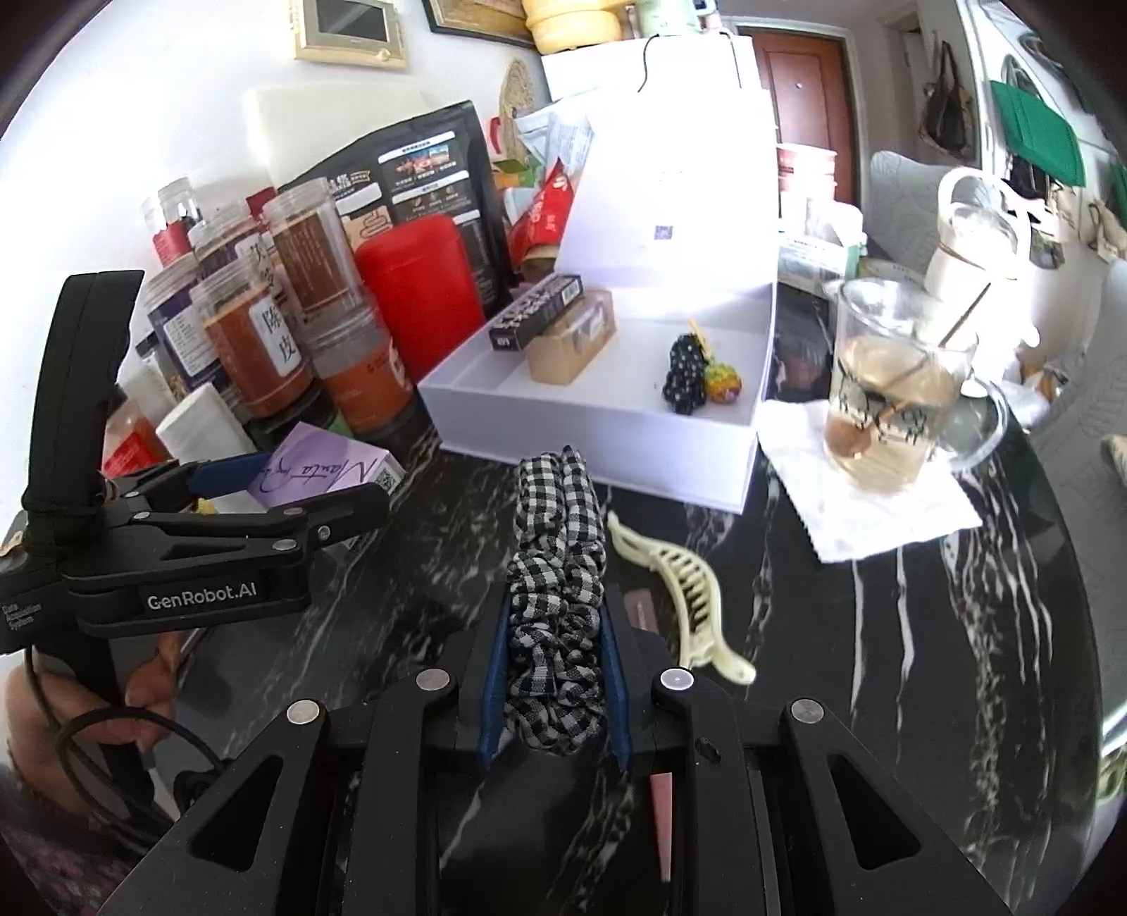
- Please check if the black-and-white checked scrunchie's width goes beyond 1 centimetre. (yes/no)
- yes
- Is it the white box at (x=483, y=399) or the red canister that's closer to the camera?
- the white box
- How far is the black-and-white checked scrunchie from me, looking through this camera, in centimetres? Round it. Don't use digits.
- eleven centimetres
- Tell me the distance from the viewpoint to the white napkin. (Unit: centimetres) Round it. Don't use digits.
- twenty centimetres
- Can you estimate how far the red canister at (x=416, y=271) is from the white box at (x=483, y=399), in centimetres? Round it. Don't use digits.
- sixteen centimetres
